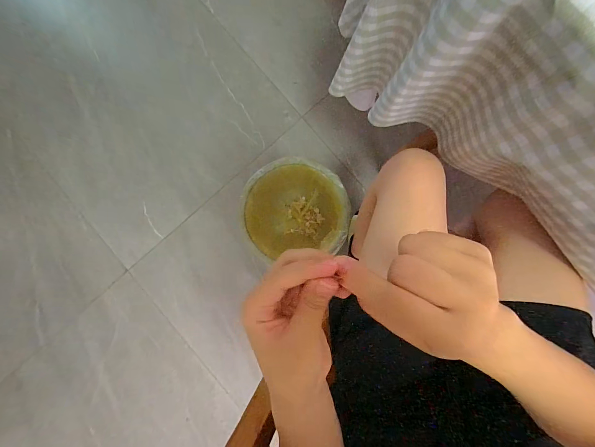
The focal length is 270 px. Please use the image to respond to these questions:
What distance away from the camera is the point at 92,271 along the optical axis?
1.04m

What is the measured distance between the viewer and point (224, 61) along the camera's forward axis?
3.093 ft

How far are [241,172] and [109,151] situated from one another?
524mm

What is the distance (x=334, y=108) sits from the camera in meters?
0.90

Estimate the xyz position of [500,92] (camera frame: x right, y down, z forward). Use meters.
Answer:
(0.211, -0.136, 0.281)

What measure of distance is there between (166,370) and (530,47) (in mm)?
1197

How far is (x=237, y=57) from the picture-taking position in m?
0.93

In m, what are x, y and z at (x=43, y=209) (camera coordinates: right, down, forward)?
(-0.950, -0.054, 1.010)

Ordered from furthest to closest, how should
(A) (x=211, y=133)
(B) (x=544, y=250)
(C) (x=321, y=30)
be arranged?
1. (A) (x=211, y=133)
2. (C) (x=321, y=30)
3. (B) (x=544, y=250)

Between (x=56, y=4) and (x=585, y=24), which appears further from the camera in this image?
(x=56, y=4)

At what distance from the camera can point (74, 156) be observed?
102.6cm

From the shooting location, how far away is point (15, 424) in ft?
3.41

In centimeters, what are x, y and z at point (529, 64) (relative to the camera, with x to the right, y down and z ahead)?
(20.1, -13.8, 23.4)

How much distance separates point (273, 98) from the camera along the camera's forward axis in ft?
3.01

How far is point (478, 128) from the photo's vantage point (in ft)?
1.10

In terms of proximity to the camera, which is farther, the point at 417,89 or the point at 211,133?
the point at 211,133

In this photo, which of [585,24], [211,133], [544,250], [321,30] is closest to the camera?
[585,24]

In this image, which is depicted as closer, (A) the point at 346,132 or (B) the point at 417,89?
(B) the point at 417,89

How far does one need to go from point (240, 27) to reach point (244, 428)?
1107 millimetres

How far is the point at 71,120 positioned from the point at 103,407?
1.08m

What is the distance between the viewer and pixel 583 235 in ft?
1.01

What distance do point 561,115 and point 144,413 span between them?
1335mm

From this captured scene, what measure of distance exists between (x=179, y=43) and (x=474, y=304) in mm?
1189
